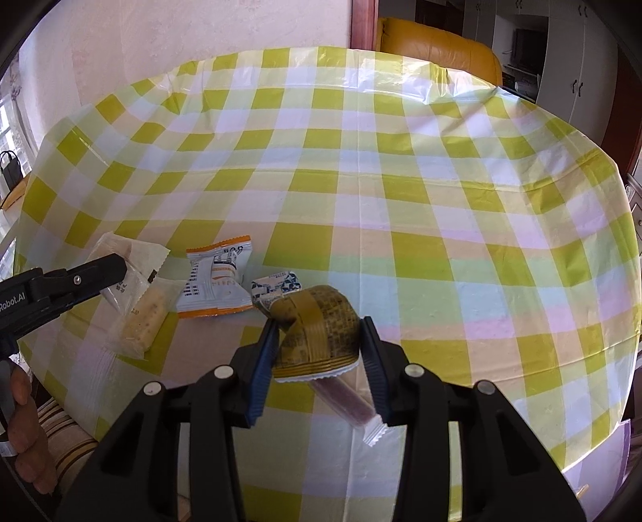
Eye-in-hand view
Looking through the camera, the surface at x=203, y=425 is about 5 centimetres away.
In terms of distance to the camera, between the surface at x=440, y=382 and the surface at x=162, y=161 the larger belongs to the surface at x=162, y=161.
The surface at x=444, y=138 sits 33 centimetres from the camera.
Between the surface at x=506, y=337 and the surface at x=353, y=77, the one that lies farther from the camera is the surface at x=353, y=77.
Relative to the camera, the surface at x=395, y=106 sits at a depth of 38 centimetres.
